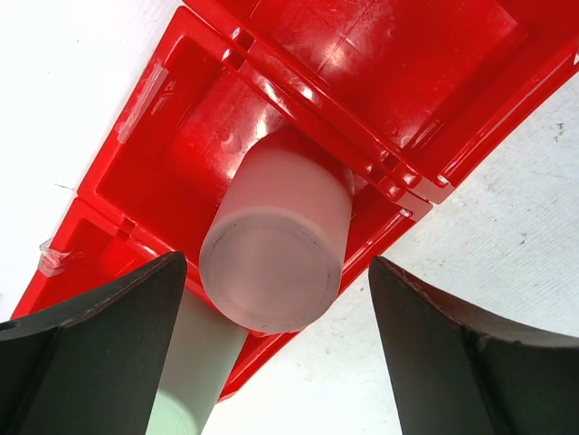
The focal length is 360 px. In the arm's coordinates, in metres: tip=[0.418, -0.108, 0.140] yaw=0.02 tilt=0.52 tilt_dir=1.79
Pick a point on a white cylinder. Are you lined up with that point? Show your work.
White cylinder: pixel (276, 246)
Where the gripper would land: (275, 262)
Offset right in the image ≈ 0.000 m
Offset up in the image ≈ 0.009 m
Image right, in the arm's axes = (cos(yaw), sin(yaw)) = (cos(0.02), sin(0.02)) = (1.000, 0.020)
Image up, in the arm's axes = (-sin(yaw), cos(yaw)) = (-0.020, 1.000)
Move = offset right × image right + offset up × image up = 0.000 × (1.000, 0.020) + 0.009 × (-0.020, 1.000) = (0.000, 0.009) m
New position = tip + move = (0.418, -0.108) + (0.000, 0.009) = (0.418, -0.099) m
Distance to move = √(0.000² + 0.009²) = 0.009 m
Lined up (within 0.02 m)? 0.009 < 0.02, so yes
